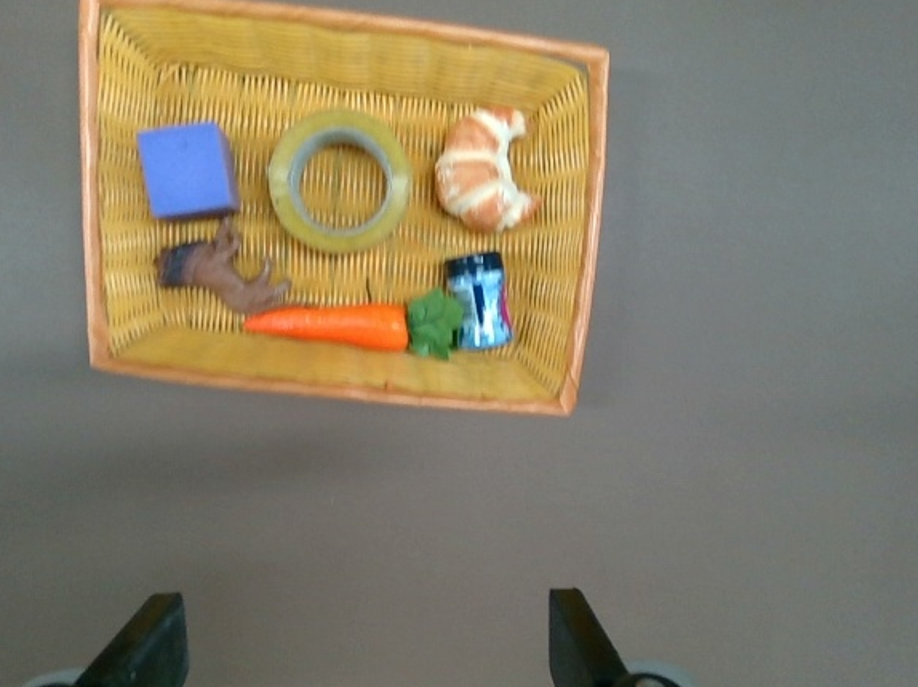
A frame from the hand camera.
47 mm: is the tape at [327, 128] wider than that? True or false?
true
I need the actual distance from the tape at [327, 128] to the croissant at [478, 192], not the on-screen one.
129 mm
